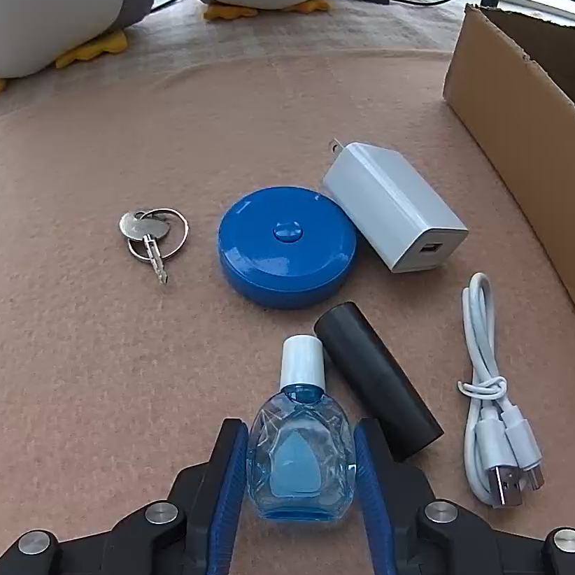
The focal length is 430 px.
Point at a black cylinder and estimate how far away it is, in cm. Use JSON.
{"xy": [350, 339], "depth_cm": 12.9}
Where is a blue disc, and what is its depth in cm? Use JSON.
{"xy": [284, 241], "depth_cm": 14.4}
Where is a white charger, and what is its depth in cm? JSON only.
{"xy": [393, 207], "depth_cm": 13.5}
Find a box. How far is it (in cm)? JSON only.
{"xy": [572, 118], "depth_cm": 12.4}
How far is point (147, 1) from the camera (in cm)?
23.8
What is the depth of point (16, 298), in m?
0.142
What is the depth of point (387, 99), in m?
0.214
